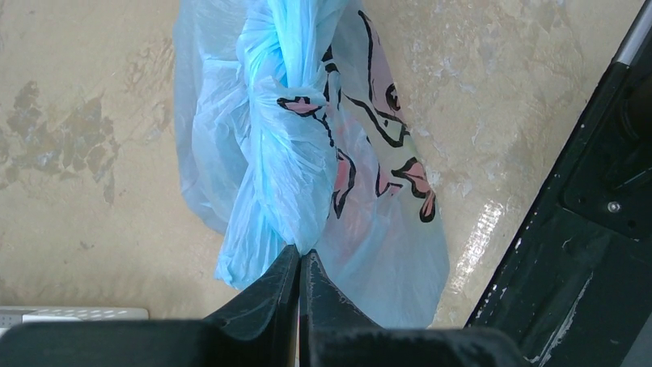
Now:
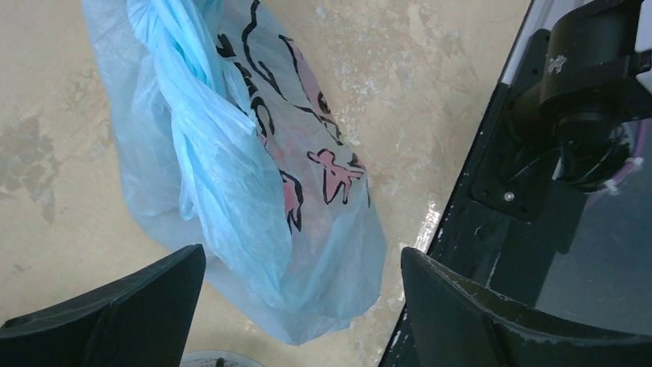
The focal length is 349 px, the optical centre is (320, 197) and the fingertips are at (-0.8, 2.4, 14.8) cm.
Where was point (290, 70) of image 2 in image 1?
[359, 56]
